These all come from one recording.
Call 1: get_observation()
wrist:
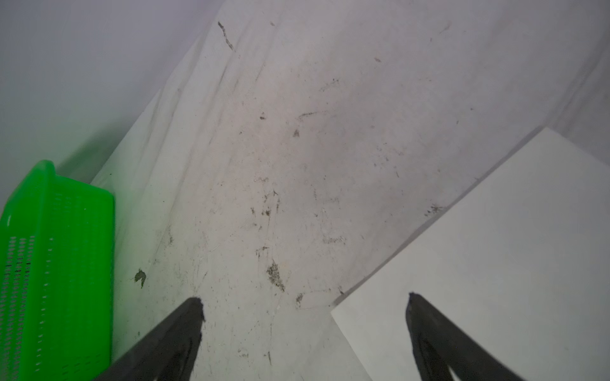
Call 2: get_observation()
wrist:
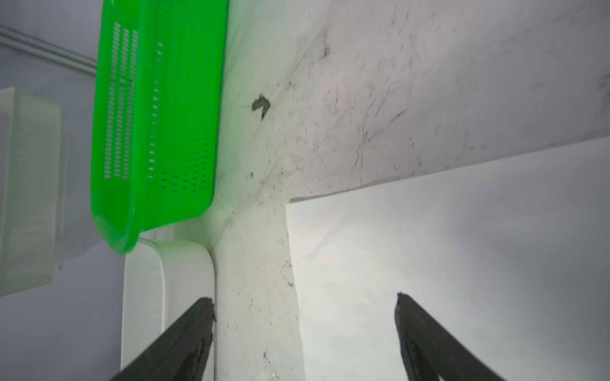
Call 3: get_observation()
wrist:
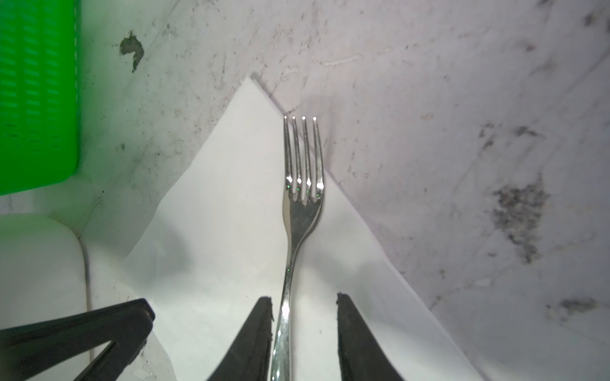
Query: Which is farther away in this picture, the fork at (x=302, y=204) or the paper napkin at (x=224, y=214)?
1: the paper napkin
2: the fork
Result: 1: the paper napkin
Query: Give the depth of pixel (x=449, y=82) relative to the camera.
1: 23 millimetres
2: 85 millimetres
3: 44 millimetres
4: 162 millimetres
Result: 2: 85 millimetres
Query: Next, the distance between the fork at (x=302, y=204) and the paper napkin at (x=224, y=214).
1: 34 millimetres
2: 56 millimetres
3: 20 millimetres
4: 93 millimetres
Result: 2: 56 millimetres
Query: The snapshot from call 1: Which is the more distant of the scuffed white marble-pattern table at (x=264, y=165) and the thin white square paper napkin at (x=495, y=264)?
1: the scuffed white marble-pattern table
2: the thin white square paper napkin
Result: 1: the scuffed white marble-pattern table
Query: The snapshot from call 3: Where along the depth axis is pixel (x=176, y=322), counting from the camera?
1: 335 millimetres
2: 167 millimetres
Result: 2: 167 millimetres
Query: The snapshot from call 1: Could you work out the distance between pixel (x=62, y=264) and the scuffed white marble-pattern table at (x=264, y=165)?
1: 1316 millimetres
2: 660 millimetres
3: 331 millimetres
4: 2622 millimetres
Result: 3: 331 millimetres
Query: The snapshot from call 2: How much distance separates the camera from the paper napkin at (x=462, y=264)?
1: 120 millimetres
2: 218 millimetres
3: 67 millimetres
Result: 1: 120 millimetres
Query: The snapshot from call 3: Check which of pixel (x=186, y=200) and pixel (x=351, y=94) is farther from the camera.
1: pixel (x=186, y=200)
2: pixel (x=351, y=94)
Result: 1: pixel (x=186, y=200)
